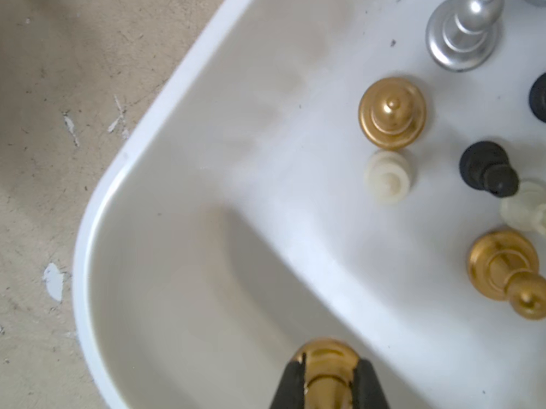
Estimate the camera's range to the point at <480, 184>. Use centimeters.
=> 12.2cm
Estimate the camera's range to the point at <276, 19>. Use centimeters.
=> 10.0cm
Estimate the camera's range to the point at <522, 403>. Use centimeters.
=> 13.4cm
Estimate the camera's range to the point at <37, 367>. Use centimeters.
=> 21.3cm
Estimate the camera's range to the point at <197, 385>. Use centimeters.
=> 13.1cm
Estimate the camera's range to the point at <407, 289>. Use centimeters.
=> 14.9cm
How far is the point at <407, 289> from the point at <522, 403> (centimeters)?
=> 5.7cm
